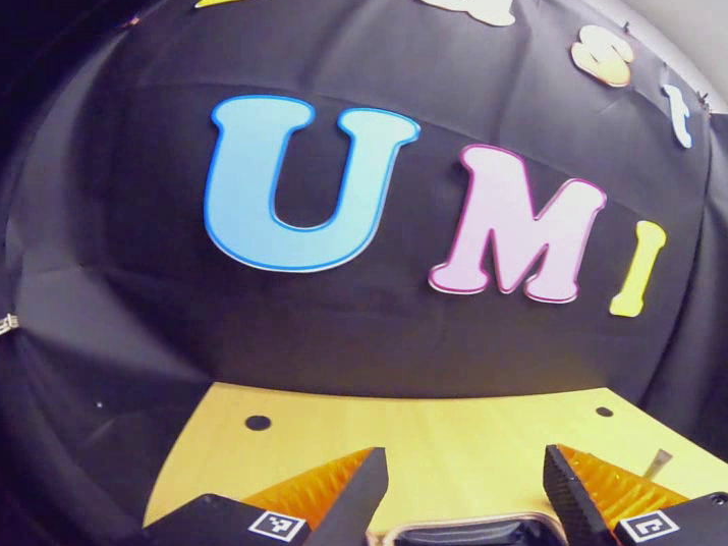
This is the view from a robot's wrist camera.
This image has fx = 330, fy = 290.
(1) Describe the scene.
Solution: A gripper with two orange-lined fingers points toward a light wooden table in front of a black cloth backdrop. Large colourful letters are fixed to the cloth. A dark, shiny object with a pale rim is partly visible at the bottom edge, between the fingers.
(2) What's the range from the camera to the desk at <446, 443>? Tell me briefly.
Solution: The depth is 53.1cm.
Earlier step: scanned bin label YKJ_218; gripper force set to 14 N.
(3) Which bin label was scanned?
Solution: The scanned bin label was YKJ_218.
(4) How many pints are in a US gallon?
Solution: 8 pints
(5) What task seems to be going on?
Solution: The gripper seems to be at work over the table, perhaps handling the pale-rimmed object between its fingers, but the exact task isn't clear.
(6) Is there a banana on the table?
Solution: No, there is no banana on the table.
